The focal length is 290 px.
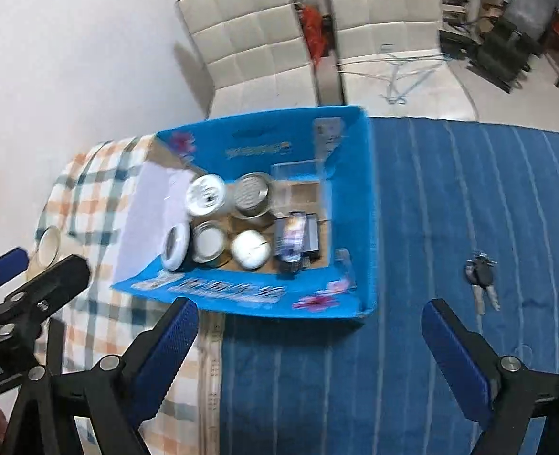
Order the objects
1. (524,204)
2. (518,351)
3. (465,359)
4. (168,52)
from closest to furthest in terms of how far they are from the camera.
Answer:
(465,359) < (518,351) < (524,204) < (168,52)

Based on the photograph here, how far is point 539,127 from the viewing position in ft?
3.28

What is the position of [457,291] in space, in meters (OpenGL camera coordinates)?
(0.222, -0.083, -0.318)

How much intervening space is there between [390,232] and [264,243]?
6.67 inches

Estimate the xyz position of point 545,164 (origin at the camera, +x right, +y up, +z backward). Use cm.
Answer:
(42.8, 10.1, -32.3)

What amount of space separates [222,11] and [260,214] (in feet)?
2.67

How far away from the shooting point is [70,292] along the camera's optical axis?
10.5 centimetres

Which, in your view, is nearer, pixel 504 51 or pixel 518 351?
pixel 518 351

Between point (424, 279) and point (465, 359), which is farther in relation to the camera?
point (424, 279)

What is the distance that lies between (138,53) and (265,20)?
44.8 cm

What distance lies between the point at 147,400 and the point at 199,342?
34.0cm

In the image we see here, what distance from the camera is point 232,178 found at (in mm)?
464

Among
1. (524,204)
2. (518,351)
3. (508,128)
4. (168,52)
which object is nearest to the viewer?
(518,351)

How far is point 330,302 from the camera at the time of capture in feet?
0.91

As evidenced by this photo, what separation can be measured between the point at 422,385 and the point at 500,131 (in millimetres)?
410

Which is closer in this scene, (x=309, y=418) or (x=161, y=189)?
(x=309, y=418)

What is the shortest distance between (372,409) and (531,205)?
364 mm

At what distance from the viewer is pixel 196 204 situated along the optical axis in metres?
0.43

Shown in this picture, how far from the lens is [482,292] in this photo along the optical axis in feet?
1.00

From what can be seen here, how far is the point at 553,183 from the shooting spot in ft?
1.01

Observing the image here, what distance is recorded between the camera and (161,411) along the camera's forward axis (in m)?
0.37

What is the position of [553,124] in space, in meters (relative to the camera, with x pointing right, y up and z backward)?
(1.429, 0.540, -0.976)

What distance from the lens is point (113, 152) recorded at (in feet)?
1.94
